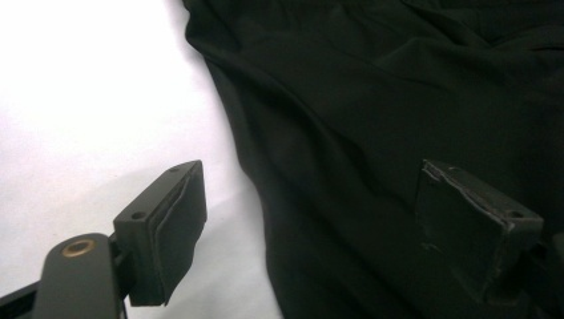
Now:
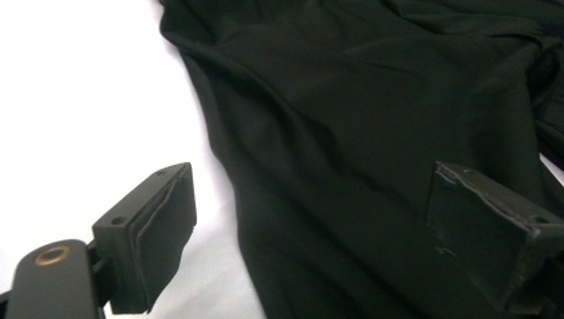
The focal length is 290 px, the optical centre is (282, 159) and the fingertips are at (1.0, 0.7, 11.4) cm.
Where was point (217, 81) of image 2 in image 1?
[244, 91]
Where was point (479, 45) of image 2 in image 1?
[518, 55]
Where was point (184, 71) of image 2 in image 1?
[208, 79]
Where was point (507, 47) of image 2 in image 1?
[551, 58]
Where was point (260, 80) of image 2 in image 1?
[288, 89]
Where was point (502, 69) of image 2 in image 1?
[546, 84]
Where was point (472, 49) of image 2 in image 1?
[510, 59]
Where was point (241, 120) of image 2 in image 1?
[269, 131]
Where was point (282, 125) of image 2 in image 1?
[312, 137]
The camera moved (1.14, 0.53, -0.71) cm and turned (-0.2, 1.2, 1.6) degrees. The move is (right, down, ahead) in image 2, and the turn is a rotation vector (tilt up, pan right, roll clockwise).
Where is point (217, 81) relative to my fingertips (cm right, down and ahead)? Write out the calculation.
In image 1: (244, 91)
Lens distortion: small
Corrected for the turn = (244, 91) rotated by (0.2, -1.2, -1.6) degrees = (236, 91)
Parallax in x = 236 - 217 = 19 px
Pixels from centre = 236 - 282 = -46 px
Depth = (focal length * move right - pixels from centre * move ahead) / parallax = (290 * 1.14 - (-46) * (-0.71)) / 19 = (330.6 - 32.66) / 19 = 297.94 / 19 = 15.7 cm
Right of the camera = (x - centre x) * depth / focal length = (217 - 282) * 15.7 / 290 = -3.5 cm
Down from the camera = (y - centre y) * depth / focal length = (81 - 159) * 15.7 / 290 = -4.2 cm
Offset = (right, down, depth) - fingertips = (-3.5, -4.2, 15.7) - (1.0, 0.7, 11.4) = (-4.5, -4.9, 4.3) cm
Between the fingers? no
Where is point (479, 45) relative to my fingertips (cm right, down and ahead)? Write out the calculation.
In image 1: (518, 55)
Lens distortion: small
Corrected for the turn = (518, 55) rotated by (0.2, -1.2, -1.6) degrees = (505, 49)
Parallax in x = 505 - 479 = 26 px
Pixels from centre = 505 - 282 = 223 px
Depth = (focal length * move right - pixels from centre * move ahead) / parallax = (290 * 1.14 - 223 * (-0.71)) / 26 = (330.6 - (-158.33)) / 26 = 488.93 / 26 = 18.8 cm
Right of the camera ≈ 13.0 cm
Down from the camera ≈ -7.5 cm
Offset = (right, down, depth) - fingertips = (13.0, -7.5, 18.8) - (1.0, 0.7, 11.4) = (12.0, -8.2, 7.4) cm
Between the fingers? no
